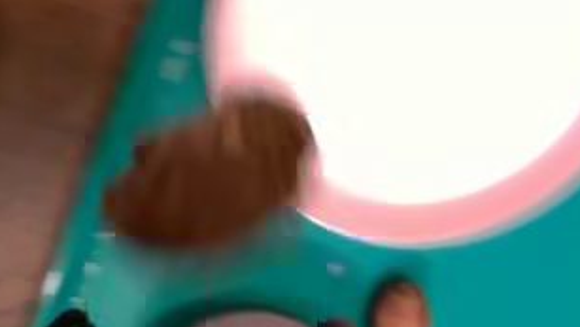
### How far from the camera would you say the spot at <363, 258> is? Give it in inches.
Close to 12.5 inches.

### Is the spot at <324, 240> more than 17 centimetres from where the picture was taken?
yes

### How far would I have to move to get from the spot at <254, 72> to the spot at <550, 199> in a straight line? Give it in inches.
They're about 6.5 inches apart.

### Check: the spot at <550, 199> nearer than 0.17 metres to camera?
no

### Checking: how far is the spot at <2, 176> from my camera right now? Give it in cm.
Somewhere near 26.8 centimetres.

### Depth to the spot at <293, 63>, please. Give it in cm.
Somewhere near 26.8 centimetres.

